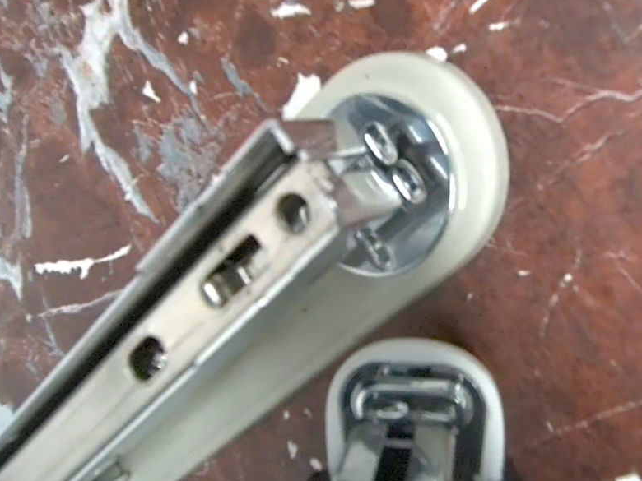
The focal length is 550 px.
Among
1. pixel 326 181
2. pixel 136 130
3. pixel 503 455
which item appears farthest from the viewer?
pixel 136 130

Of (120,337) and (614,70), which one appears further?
(120,337)

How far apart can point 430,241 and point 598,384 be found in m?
0.035

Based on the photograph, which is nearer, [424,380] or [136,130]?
[424,380]

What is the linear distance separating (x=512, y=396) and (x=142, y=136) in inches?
3.57

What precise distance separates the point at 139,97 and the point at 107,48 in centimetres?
1.3

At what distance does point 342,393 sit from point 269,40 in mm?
62

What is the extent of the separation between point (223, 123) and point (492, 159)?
0.057m

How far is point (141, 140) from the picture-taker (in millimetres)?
127

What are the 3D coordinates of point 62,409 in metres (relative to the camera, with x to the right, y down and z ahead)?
(-0.044, 0.027, 0.111)

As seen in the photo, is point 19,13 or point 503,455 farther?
point 19,13

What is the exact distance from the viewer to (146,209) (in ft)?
0.427

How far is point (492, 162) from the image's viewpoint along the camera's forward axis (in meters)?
0.083

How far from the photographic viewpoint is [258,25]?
10.7 centimetres

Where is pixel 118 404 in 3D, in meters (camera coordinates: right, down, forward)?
(-0.032, 0.025, 0.102)

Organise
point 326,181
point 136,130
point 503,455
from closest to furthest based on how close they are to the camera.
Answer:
point 326,181 → point 503,455 → point 136,130

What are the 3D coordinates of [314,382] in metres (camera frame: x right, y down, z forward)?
(0.000, 0.026, 0.115)

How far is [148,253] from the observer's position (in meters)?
0.132

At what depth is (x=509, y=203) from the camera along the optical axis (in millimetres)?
88

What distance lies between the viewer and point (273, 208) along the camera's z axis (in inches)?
3.03

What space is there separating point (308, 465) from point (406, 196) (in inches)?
2.43

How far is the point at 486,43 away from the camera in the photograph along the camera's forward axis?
0.280 feet

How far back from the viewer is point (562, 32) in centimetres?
7.9
